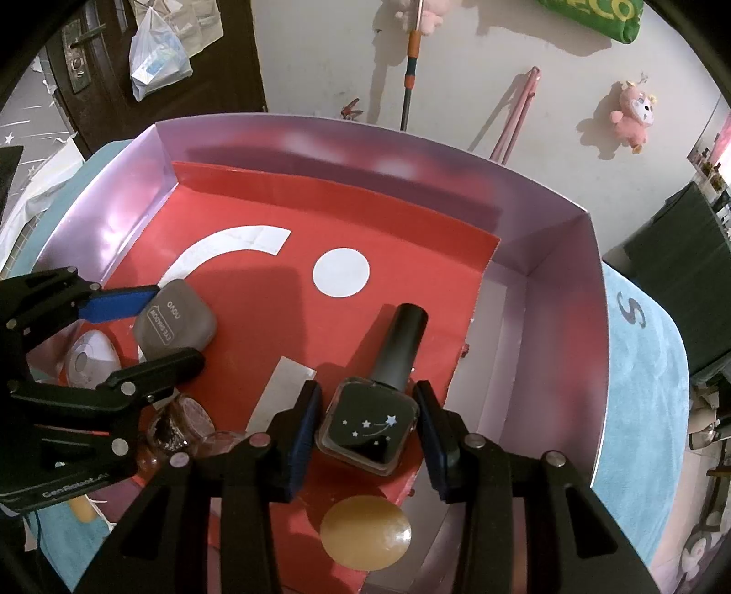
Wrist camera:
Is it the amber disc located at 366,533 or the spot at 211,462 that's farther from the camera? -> The amber disc located at 366,533.
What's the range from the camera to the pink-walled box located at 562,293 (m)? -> 0.113 m.
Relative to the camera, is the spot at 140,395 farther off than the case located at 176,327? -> No.
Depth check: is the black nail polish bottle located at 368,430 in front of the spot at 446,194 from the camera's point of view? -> Yes.
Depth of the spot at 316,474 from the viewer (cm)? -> 11.4 cm.
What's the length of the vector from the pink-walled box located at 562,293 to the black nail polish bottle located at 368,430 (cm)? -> 11.1 cm.
